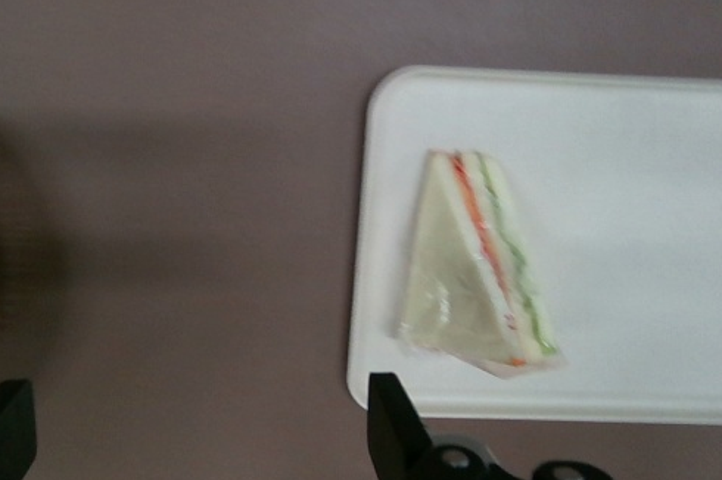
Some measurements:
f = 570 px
| width (the sandwich @ (x=475, y=264)) | 0.092 metres |
| the tray @ (x=644, y=170) distance from lens | 0.417 metres |
| estimated depth of the sandwich @ (x=475, y=264) | 0.428 metres |
| distance between the sandwich @ (x=475, y=264) and the tray @ (x=644, y=170) | 0.141 metres |
